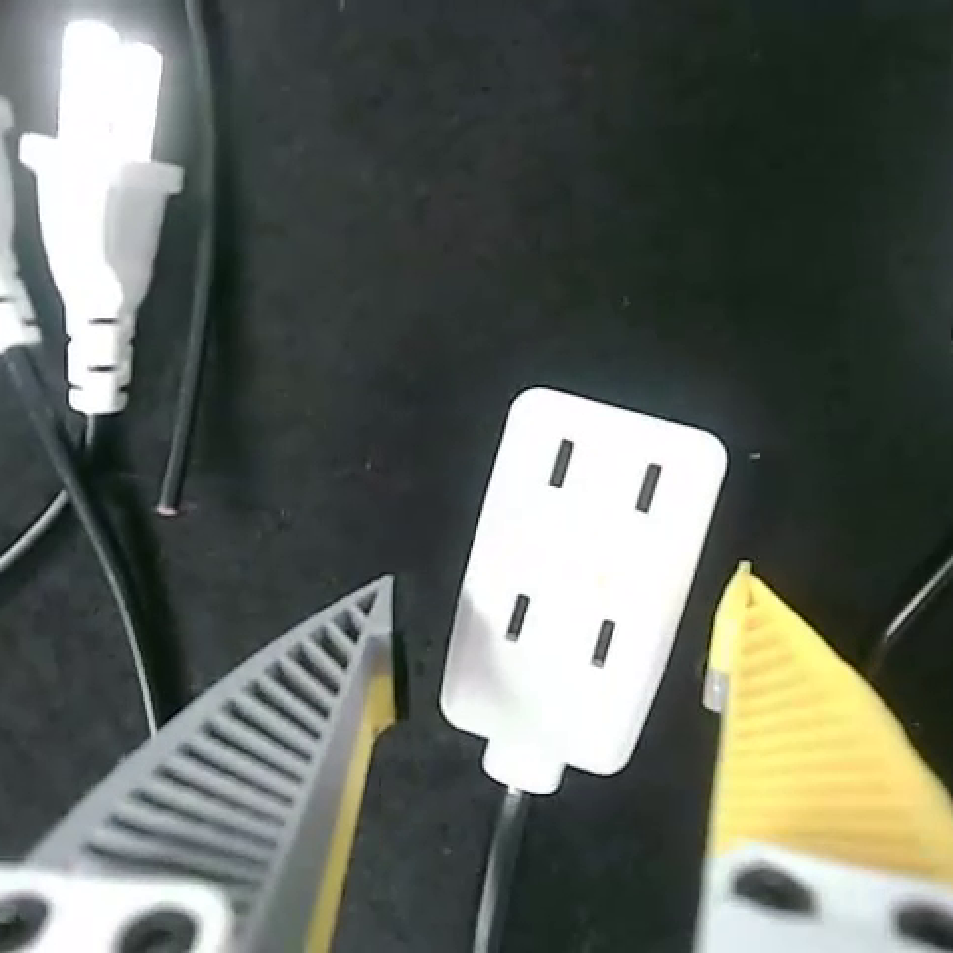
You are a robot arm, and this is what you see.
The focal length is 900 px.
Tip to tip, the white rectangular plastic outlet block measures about 5.2 cm.
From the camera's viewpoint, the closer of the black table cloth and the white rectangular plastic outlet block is the white rectangular plastic outlet block.
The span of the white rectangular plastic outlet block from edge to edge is 2.9 cm.
